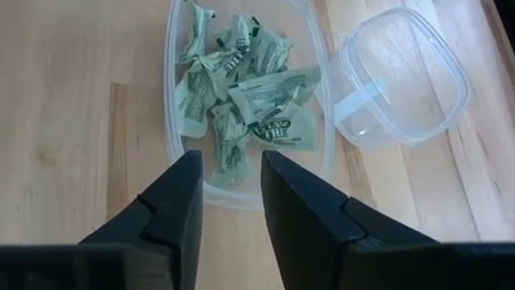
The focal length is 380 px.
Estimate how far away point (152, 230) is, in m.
0.063
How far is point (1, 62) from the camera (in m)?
0.213
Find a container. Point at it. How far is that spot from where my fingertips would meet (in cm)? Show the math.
Where the fingertips would meet: pixel (242, 170), depth ≈ 10.9 cm
Container: pixel (400, 93), depth ≈ 30.9 cm
Forward = object depth - fingertip depth = 30.9 - 10.9 = 20.0 cm
Right of the fingertips ≈ 15.0 cm
Down from the fingertips ≈ -2.9 cm
Straight-line distance = sqrt(forward^2 + right^2 + down^2) = sqrt(20.0^2 + 15.0^2 + (-2.9)^2) = 25.2 cm
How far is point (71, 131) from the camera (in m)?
0.213
